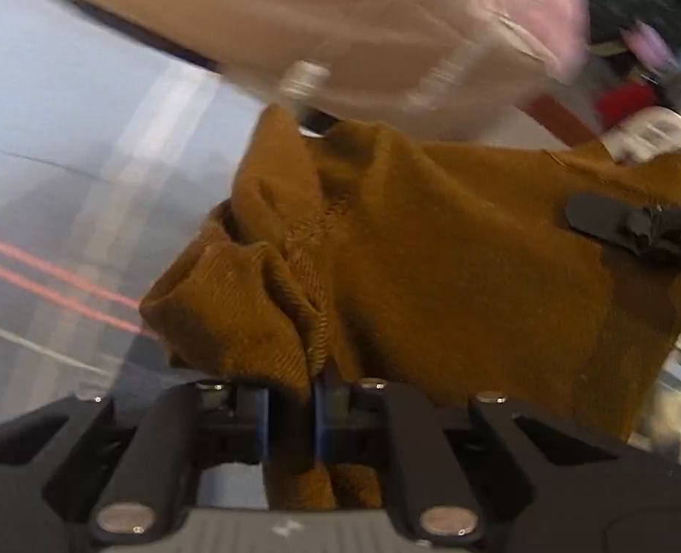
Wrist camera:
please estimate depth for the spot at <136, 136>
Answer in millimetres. 338 mm
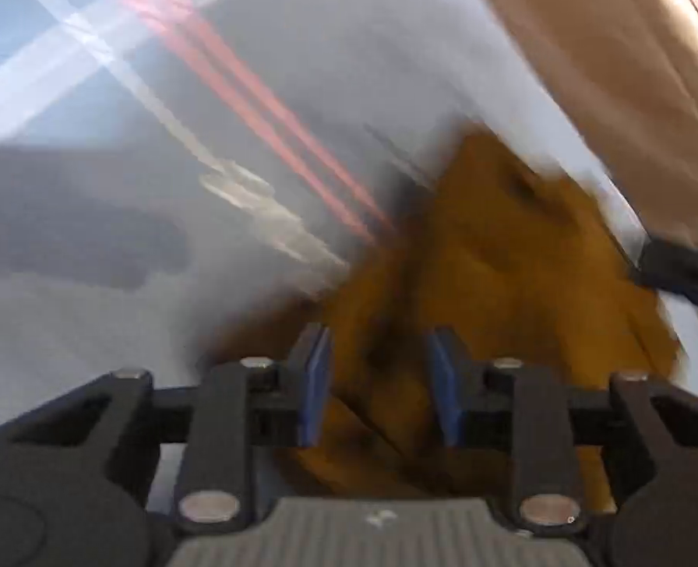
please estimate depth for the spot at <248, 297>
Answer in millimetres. 208 mm
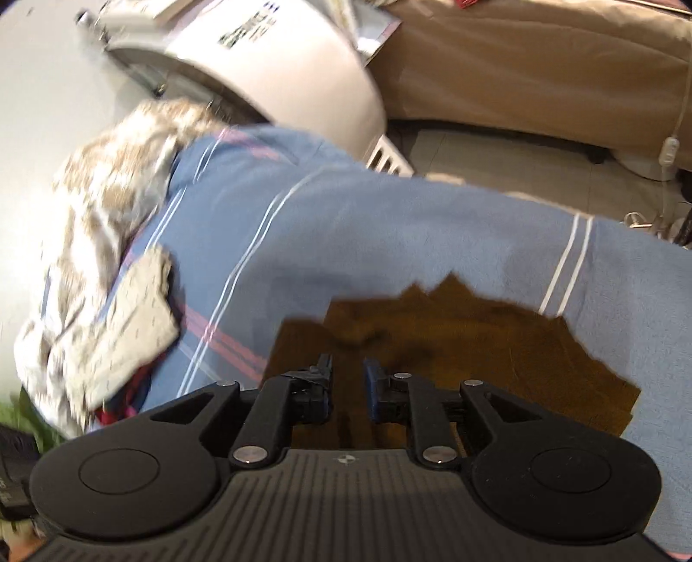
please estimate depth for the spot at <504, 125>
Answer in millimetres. 806 mm
